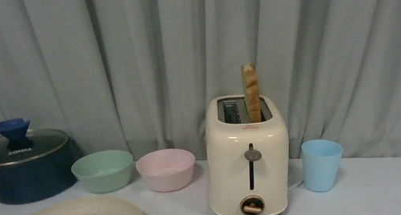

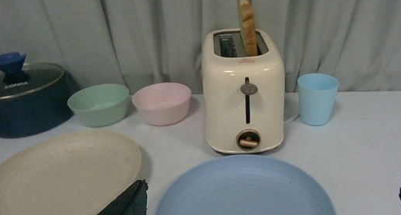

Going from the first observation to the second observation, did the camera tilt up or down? Down
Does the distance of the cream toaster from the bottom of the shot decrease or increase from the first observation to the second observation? Increase
